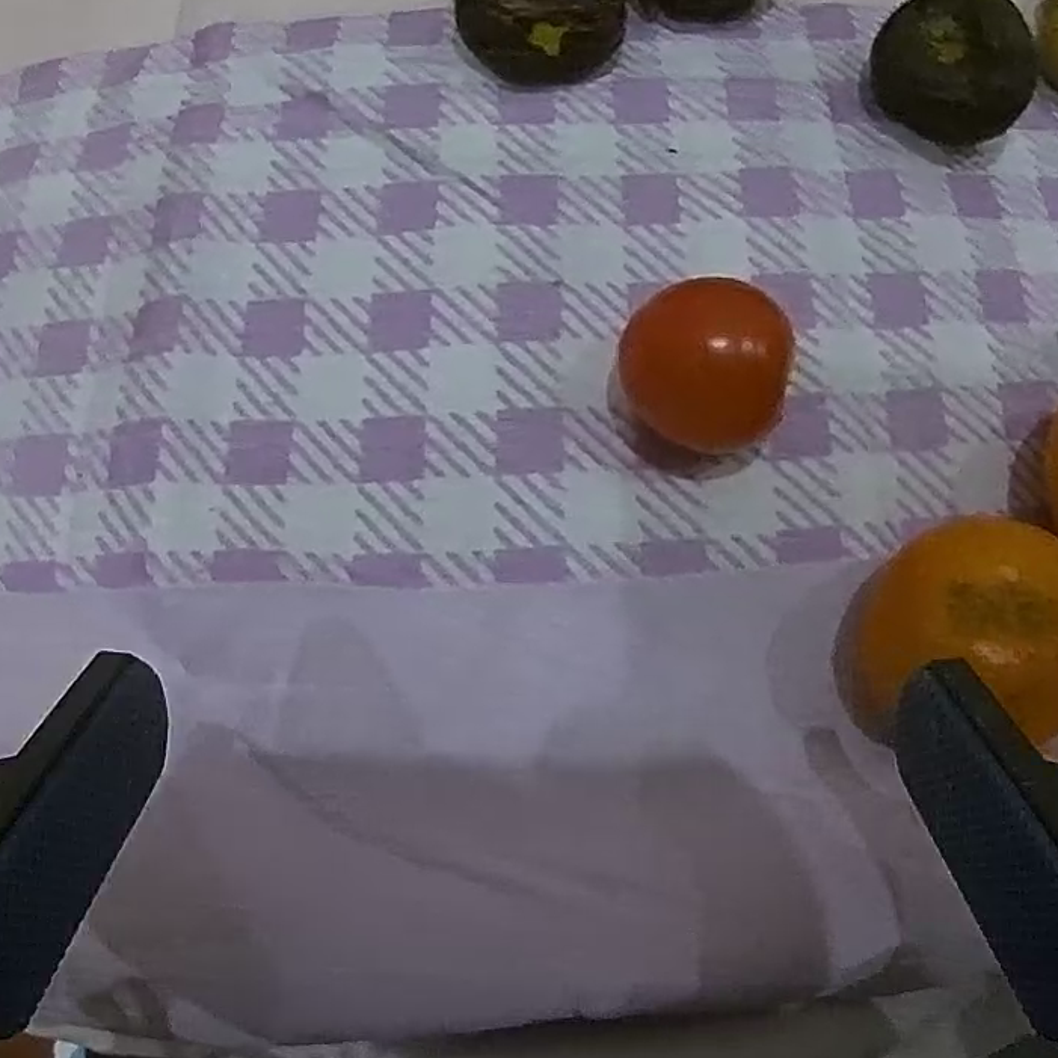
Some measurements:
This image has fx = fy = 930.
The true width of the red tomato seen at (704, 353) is 29 millimeters.
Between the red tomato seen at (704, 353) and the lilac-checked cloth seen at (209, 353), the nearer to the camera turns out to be the red tomato.
